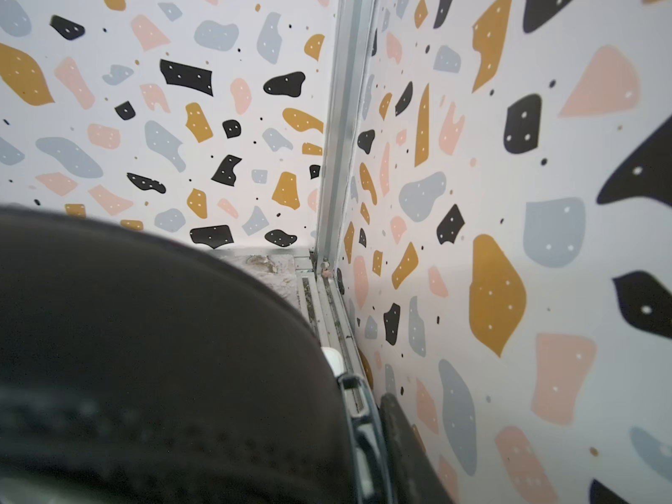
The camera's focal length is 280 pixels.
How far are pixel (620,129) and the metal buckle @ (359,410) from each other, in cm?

14 cm

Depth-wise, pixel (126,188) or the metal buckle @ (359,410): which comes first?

the metal buckle @ (359,410)

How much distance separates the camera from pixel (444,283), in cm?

20 cm

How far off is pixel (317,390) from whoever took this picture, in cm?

7 cm

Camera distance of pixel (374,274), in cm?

32 cm

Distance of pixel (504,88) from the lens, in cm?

16 cm

